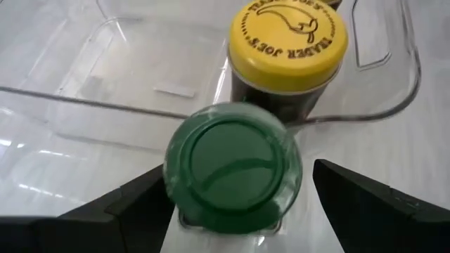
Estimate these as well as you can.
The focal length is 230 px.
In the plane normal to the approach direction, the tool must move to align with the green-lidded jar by 1cm to the left and 2cm up.
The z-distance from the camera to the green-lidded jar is 7cm.
